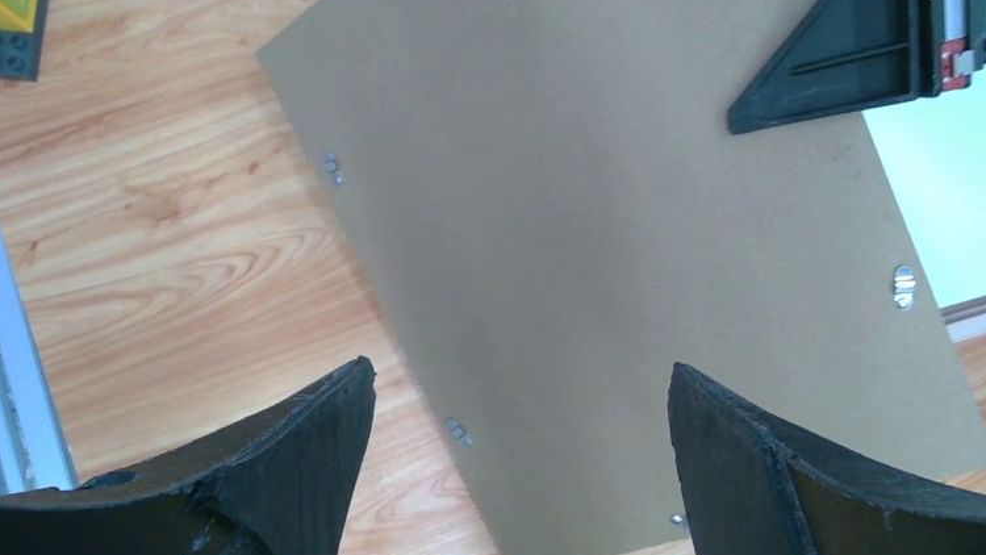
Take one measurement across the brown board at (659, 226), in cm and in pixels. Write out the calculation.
True size ≈ 30.6 cm
Opposite edges: (395, 333), (871, 142)
Size in the image = √((871 - 395)² + (333 - 142)²) = 513 px
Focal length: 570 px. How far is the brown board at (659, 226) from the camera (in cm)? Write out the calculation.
Depth = focal length · true size / size in the image = 570 · 30.6 / 513 = 34.0 cm
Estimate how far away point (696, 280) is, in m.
0.316
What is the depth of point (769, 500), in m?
0.089
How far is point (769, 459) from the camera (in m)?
0.089
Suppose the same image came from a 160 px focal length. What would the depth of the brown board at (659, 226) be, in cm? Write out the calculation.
Depth = focal length · true size / size in the image = 160 · 30.6 / 513 = 9.5 cm
